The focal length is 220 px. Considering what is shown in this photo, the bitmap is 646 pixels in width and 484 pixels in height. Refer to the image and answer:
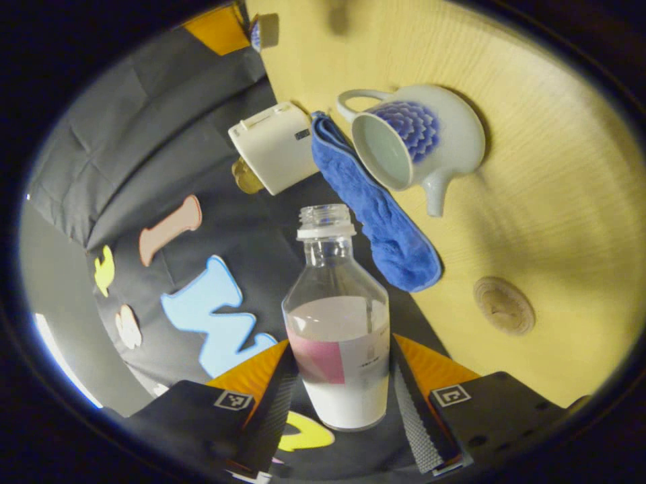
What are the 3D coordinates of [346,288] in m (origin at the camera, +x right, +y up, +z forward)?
(0.011, -0.024, 0.096)

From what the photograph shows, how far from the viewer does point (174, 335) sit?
1.631 feet

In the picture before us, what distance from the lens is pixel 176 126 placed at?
417 mm

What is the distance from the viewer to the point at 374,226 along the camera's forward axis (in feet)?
1.107

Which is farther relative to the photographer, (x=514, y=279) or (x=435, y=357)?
(x=514, y=279)

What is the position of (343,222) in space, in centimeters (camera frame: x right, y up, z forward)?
(1.0, 1.0, 10.2)

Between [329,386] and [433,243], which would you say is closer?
[329,386]

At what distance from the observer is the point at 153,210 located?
447 mm

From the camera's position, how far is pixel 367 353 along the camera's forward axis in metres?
0.090

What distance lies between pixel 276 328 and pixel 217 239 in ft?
0.960

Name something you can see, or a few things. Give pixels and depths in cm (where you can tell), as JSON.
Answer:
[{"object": "open teapot", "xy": [414, 138]}, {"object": "blue towel", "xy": [374, 202], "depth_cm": 31.0}, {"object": "water bottle", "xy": [339, 323]}, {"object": "round coaster", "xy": [503, 306]}]

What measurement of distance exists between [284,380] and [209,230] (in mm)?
492

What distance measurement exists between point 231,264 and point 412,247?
0.424m

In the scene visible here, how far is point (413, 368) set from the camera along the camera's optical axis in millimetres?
79

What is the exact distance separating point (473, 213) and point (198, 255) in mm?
564

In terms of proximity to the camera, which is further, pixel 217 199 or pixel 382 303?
pixel 217 199

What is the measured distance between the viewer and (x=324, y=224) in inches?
3.96

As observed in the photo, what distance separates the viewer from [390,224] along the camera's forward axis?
0.307 m
